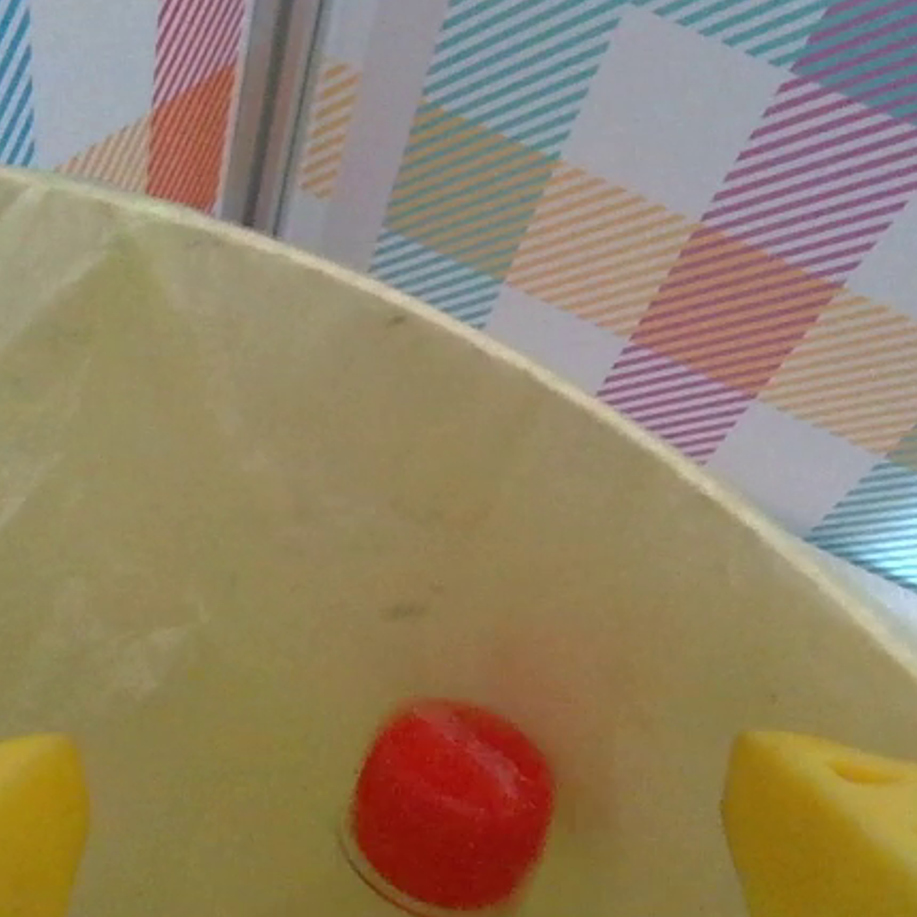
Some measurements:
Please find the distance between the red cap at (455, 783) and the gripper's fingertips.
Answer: 1.8 in
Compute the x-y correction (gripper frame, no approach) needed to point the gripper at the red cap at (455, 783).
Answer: right 0.3 in / down 1.3 in
